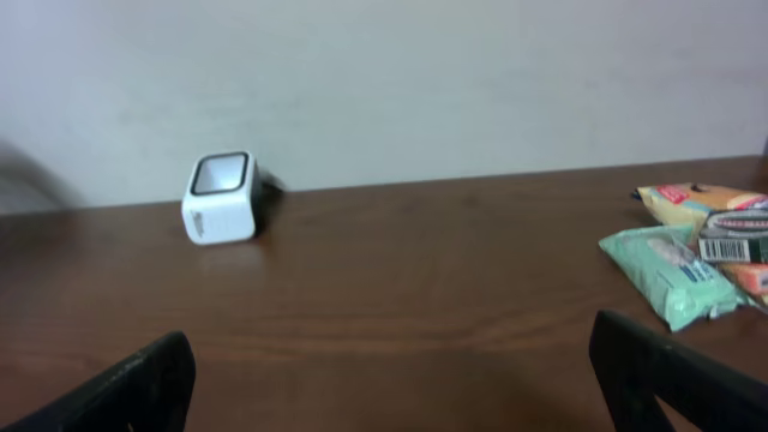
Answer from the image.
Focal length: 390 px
how far sideways is the green packet @ [689, 293] from the tool tip Right by 25.0 cm
Where does the barcode label @ [721, 251] sit laterally compared with the fingertips? Right by 28.1 cm
distance camera the green packet @ [689, 293] 31.3 cm
